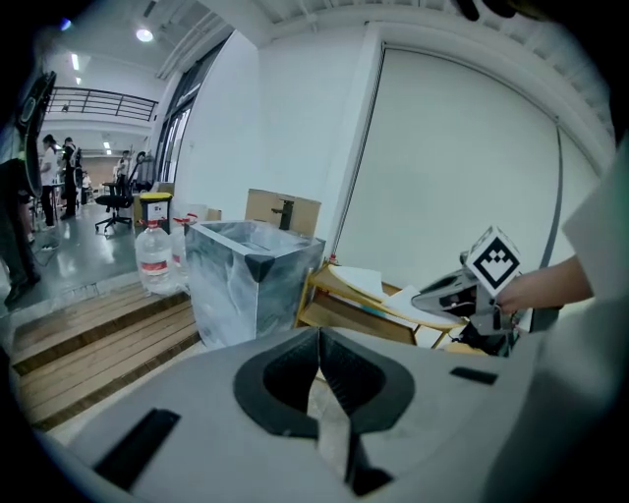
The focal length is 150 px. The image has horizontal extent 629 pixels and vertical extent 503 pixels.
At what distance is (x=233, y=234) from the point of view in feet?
2.55

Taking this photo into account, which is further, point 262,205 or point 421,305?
point 262,205

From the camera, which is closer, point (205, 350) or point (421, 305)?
point (421, 305)

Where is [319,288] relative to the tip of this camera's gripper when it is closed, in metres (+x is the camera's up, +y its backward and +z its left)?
(-0.195, -0.878, -0.020)

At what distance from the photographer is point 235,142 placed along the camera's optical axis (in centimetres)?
103.8

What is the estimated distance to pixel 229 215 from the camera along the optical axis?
1.19 meters

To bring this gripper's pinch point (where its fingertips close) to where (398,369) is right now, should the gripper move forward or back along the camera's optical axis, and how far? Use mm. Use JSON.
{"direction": "back", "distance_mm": 63}

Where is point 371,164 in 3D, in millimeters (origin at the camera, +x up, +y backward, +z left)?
(562, -839, -354)

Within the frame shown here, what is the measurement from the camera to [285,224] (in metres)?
0.84

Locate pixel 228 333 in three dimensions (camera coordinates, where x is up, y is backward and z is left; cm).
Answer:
(-36.3, -55.2, 38.6)

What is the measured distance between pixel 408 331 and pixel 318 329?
1.00 metres

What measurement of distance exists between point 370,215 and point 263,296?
78.8cm

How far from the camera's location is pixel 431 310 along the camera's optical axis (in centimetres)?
21.5

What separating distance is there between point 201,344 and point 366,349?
1.21 meters

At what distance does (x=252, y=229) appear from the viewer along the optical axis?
0.88m

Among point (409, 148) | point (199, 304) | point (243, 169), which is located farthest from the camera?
point (243, 169)

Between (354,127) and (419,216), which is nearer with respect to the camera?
(354,127)

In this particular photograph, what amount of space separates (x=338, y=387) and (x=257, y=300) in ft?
1.28

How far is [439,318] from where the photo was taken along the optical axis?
21.0 centimetres

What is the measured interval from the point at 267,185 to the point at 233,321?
885mm

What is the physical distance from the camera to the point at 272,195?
96.2 centimetres

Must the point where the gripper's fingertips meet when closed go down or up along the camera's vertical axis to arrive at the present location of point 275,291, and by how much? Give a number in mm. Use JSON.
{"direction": "down", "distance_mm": 84}

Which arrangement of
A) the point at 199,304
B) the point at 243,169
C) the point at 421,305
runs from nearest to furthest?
the point at 421,305 < the point at 199,304 < the point at 243,169

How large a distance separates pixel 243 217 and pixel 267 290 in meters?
0.90

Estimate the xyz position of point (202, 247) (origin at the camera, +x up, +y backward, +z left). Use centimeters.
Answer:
(1.9, -49.5, 43.8)

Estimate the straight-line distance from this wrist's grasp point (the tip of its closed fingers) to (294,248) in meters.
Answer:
0.48

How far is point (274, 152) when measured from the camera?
90.8 cm
